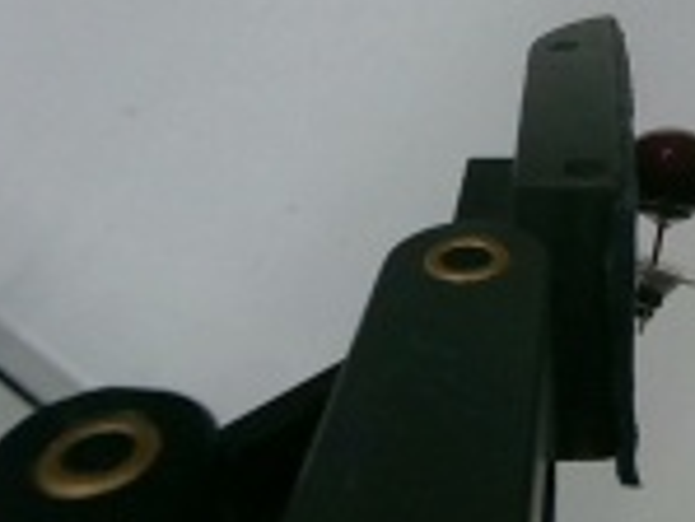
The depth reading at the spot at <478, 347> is 7.0 centimetres.
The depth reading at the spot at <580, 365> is 8.6 centimetres.
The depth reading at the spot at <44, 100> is 28.9 centimetres.
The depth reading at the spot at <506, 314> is 7.2 centimetres.
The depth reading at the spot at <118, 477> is 6.7 centimetres.
